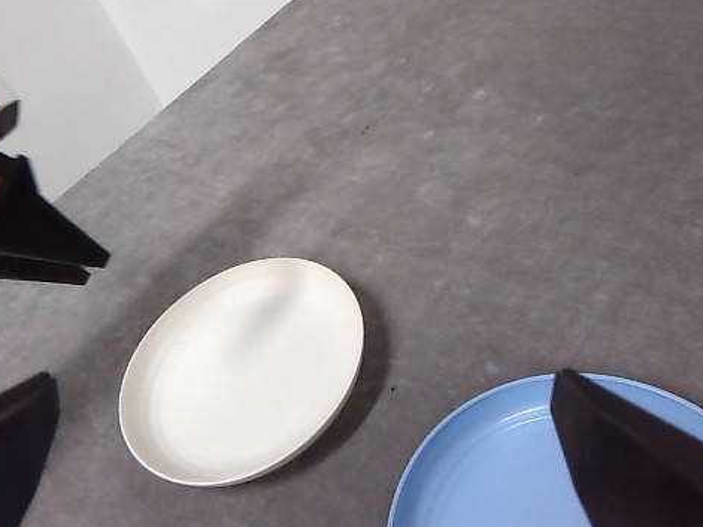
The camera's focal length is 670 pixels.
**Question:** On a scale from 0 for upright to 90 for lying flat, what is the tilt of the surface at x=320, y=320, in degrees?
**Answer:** about 72 deg

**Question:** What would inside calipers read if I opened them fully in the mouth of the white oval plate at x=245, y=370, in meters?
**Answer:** about 0.191 m

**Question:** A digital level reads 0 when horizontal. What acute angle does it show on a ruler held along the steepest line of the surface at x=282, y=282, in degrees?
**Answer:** about 30 deg

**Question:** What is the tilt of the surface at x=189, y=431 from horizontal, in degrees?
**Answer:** about 3 deg

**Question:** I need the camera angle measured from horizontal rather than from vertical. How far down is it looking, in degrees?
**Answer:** about 43 deg

